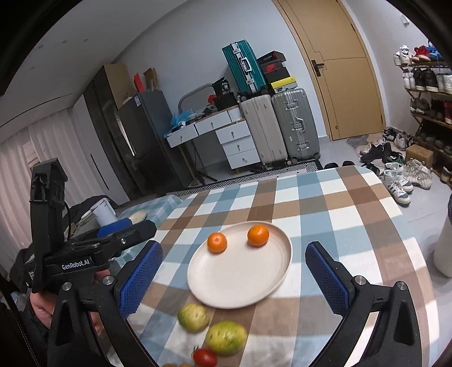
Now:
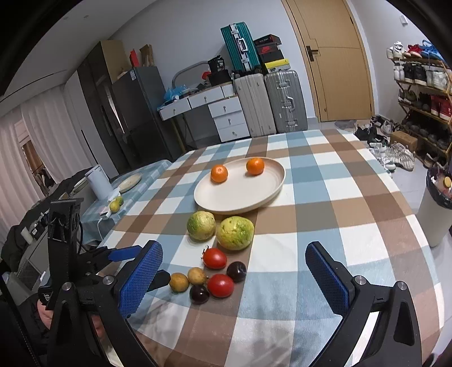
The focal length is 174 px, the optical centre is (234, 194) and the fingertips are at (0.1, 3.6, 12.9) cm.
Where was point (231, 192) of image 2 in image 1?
[229, 269]
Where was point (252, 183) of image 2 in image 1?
[253, 259]
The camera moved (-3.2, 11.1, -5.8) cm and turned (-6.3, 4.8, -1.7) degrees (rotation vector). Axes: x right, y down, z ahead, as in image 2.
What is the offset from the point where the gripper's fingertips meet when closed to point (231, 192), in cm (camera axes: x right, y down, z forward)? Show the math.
Match in image 1: (229, 269)
Lens distortion: too large to triangulate
Depth by eye ≈ 37.6 cm
Right of the camera ≈ -0.6 cm
Down from the camera ≈ -0.6 cm
From the fingertips = (right, down, depth) − fingertips = (-0.6, -0.6, 37.6) − (0.1, 3.6, 12.9) = (-0.7, -4.2, 24.7) cm
Between the fingers? no
